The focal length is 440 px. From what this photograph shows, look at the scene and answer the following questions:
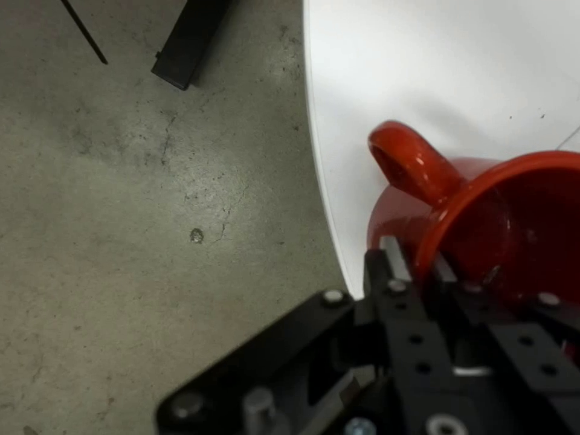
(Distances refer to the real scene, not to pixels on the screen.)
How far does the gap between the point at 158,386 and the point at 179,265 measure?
0.308 m

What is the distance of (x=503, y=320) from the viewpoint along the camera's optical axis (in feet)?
0.344

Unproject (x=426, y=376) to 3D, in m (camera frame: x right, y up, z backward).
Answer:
(0.027, -0.031, -0.085)

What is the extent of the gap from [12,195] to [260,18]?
0.668 meters

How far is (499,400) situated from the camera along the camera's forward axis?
0.086 metres

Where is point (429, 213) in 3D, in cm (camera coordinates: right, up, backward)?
(4.8, 0.1, -14.9)

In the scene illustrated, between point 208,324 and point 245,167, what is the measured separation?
0.382 meters

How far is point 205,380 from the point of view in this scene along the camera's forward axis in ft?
0.298

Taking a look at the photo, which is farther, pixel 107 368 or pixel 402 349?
pixel 107 368

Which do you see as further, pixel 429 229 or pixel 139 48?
pixel 139 48

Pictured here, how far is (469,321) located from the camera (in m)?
0.112

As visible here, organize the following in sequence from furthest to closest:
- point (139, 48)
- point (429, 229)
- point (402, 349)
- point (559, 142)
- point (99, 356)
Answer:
point (99, 356)
point (139, 48)
point (559, 142)
point (429, 229)
point (402, 349)

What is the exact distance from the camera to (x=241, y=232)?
1031 millimetres

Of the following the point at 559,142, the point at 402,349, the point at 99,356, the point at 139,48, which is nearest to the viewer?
the point at 402,349

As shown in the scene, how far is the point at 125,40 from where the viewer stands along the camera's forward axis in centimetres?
96.3

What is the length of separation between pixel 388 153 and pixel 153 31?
929 millimetres

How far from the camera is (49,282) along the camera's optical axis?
105.8 centimetres

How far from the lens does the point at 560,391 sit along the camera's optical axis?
0.257ft

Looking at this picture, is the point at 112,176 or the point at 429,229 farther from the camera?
the point at 112,176

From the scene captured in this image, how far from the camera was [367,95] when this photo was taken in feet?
0.709

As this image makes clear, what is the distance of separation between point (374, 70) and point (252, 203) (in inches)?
32.22

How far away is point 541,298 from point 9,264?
1.170 meters

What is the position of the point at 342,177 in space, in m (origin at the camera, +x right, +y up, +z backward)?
(0.027, 0.020, -0.225)
